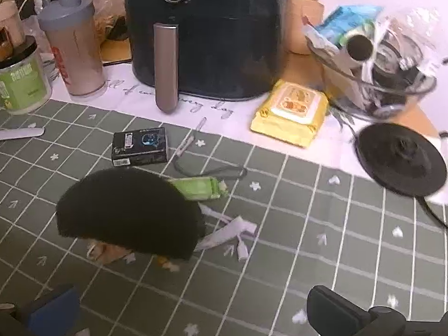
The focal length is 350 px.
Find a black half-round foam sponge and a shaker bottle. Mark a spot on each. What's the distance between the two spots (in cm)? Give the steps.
Black half-round foam sponge: pixel (133, 209), depth ≈ 30.1 cm
Shaker bottle: pixel (65, 17), depth ≈ 43.9 cm
Gap across the image ≈ 31.1 cm
Depth gap = 43.9 - 30.1 = 13.8 cm
Straight-line distance = √(gap across the image² + depth gap²) = √(31.1² + 13.8²) = 34.0 cm
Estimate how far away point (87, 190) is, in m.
0.305
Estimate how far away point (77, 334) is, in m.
0.324
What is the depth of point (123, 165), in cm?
45.9
